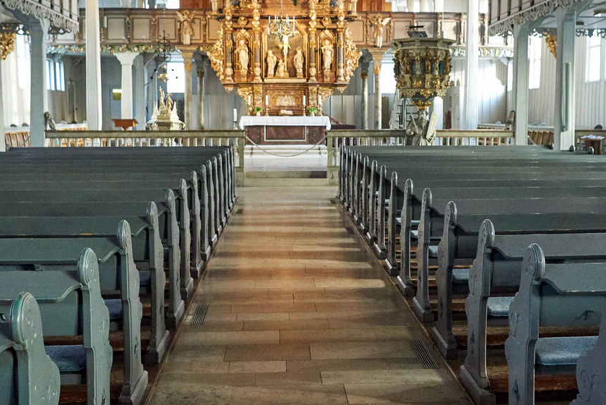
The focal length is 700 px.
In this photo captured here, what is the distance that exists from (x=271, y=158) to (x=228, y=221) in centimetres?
751

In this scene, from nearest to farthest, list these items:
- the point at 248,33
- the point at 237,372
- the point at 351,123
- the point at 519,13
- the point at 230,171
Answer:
1. the point at 237,372
2. the point at 230,171
3. the point at 519,13
4. the point at 248,33
5. the point at 351,123

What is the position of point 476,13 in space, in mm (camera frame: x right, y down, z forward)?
(5007, -5449, 19665)

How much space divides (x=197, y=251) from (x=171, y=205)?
59.8 inches

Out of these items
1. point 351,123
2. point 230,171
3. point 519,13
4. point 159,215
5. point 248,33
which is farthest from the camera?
point 351,123

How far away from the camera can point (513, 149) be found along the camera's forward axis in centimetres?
1000

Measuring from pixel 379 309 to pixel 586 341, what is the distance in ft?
7.03

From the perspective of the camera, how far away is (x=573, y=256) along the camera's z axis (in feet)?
9.56

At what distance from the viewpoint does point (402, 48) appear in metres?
11.5

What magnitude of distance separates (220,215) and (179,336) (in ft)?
12.1

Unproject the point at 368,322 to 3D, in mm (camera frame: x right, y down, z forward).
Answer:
(423, 760, 4568)

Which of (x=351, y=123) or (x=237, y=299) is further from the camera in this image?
(x=351, y=123)

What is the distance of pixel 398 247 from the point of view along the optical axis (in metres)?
6.65

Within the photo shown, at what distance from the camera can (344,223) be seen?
27.6ft

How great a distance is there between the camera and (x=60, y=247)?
10.2ft

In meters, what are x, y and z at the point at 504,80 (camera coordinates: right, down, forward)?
(7.50, -4.52, 25.46)

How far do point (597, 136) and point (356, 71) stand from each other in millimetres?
11232

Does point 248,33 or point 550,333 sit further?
point 248,33

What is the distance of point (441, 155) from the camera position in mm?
8556

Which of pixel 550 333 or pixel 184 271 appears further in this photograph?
pixel 184 271

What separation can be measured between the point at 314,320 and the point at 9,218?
1950mm

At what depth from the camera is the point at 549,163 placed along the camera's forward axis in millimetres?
7386

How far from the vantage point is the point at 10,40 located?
13.9 m
